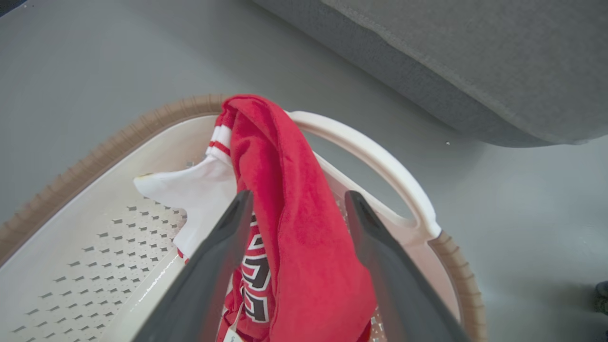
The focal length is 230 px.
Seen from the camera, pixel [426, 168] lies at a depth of 317mm.
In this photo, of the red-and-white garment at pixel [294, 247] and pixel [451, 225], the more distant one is pixel [451, 225].
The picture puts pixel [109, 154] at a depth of 133mm.
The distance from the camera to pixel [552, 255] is 300mm.
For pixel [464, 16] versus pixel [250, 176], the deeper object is pixel [464, 16].
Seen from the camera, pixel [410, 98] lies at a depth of 280mm.
